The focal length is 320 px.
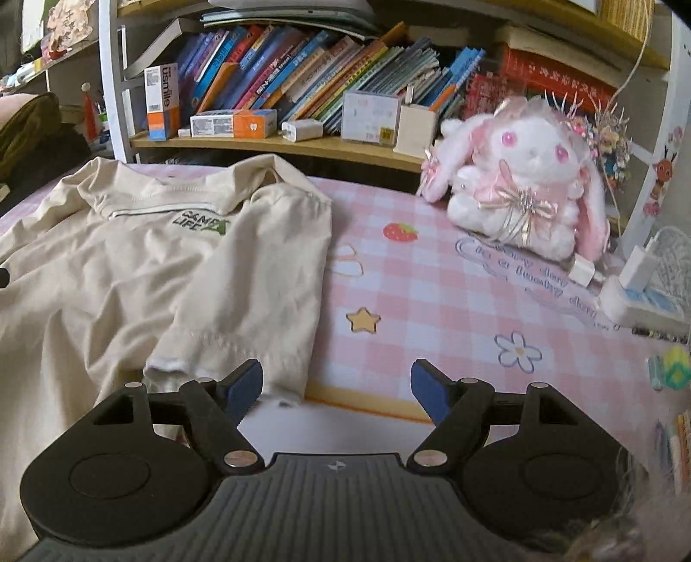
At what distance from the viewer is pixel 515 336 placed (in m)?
0.23

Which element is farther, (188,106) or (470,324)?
(188,106)

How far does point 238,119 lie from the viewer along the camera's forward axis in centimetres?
44.1

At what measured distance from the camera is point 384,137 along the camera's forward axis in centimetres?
43.5

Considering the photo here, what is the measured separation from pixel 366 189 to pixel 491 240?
0.564 feet

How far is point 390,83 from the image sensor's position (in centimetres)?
39.9

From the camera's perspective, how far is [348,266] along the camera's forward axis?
0.28 m

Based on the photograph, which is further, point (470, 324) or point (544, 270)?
point (544, 270)

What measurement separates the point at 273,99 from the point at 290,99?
28 millimetres

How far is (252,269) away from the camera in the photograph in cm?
24.4

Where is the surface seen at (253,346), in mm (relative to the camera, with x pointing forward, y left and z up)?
(195, 51, -36)

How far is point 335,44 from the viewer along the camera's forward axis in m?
0.39

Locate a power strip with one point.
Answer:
(635, 294)

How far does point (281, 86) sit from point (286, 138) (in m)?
0.10

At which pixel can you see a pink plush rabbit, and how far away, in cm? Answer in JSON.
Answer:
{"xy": [518, 195], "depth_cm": 28.5}

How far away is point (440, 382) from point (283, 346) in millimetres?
129

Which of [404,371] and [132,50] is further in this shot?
[132,50]

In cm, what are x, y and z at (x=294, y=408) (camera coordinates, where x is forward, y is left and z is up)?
(17.9, 2.4, -7.0)

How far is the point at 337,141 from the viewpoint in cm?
45.3
